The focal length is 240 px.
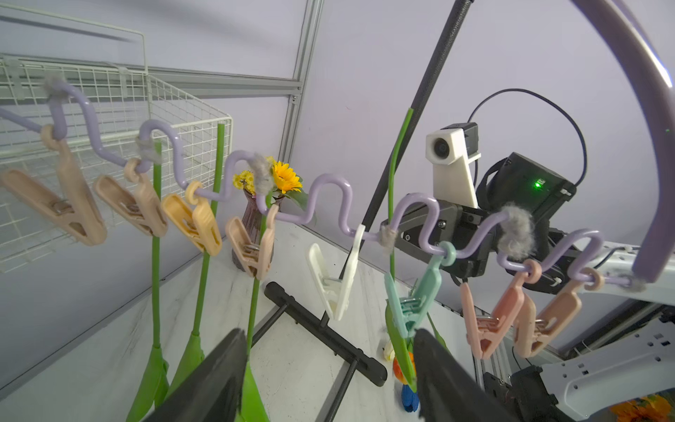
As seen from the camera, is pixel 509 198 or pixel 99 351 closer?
pixel 509 198

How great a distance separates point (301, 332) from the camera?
1.708 feet

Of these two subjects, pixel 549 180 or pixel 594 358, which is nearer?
pixel 549 180

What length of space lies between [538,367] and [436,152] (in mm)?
478

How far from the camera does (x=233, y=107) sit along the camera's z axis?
52.1cm

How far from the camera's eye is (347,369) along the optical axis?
0.49m

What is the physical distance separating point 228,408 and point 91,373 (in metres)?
0.48

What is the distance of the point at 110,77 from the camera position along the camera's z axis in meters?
0.28

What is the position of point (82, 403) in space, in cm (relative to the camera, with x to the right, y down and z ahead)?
(-35.8, 26.2, 33.8)

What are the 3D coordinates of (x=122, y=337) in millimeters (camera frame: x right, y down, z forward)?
(-367, 212, 414)

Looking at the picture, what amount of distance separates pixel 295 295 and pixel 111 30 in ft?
1.76

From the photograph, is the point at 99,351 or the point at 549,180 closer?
the point at 549,180

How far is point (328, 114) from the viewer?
0.70 m

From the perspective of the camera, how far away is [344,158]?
0.73 metres

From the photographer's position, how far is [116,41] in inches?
11.50

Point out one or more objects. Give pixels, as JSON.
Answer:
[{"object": "mint clothespin", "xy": [427, 287]}, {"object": "white clothespin", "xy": [334, 282]}]

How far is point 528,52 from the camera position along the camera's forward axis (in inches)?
19.43

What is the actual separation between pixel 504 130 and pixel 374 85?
33.0 centimetres
